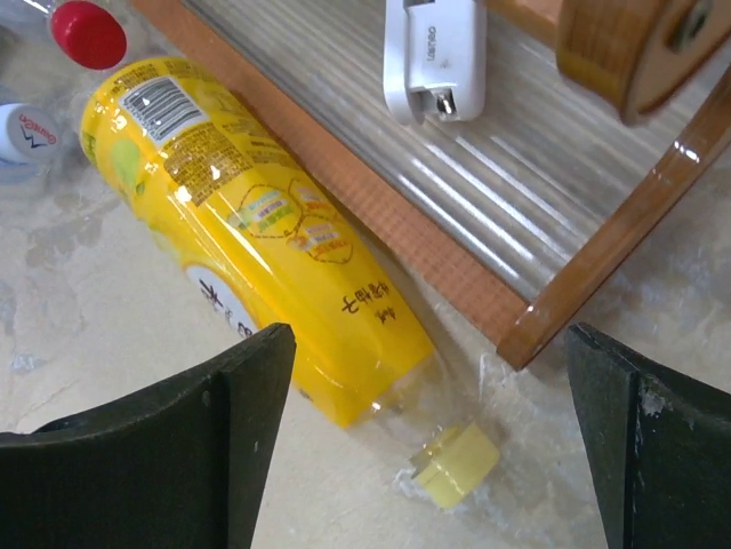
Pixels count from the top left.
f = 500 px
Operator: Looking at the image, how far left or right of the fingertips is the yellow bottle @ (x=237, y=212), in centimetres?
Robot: 7.0 centimetres to the left, approximately.
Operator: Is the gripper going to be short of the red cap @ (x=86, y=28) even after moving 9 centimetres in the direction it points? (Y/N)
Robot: Y
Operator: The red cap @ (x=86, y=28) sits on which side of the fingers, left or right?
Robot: Easy: left.
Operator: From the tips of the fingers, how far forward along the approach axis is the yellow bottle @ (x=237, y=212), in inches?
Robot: I'd say 2.0 inches.
